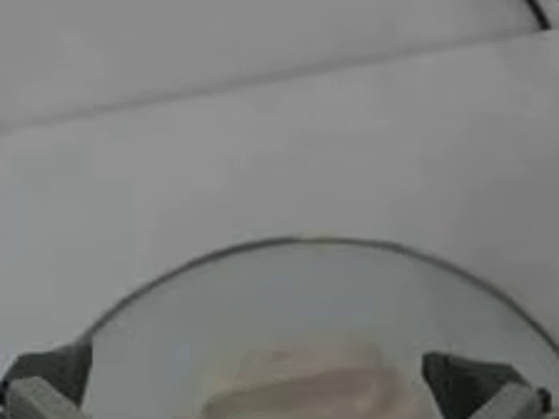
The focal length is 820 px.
Operator: Checking: how far is the spot at (58,235) from my camera right now? Roughly is fine. Use a full sentence.
Robot: The estimated depth of the spot at (58,235) from the camera is 528 mm.
Operator: Tell me the distance between the camera and the spot at (530,31). Roughly is fine. Use a full sentence.
Robot: The spot at (530,31) is at a depth of 638 mm.
Operator: How far from the camera would you say the spot at (243,335) is? Roughly is fine. Use a full sentence.
Robot: The camera sees the spot at (243,335) at a depth of 444 mm.
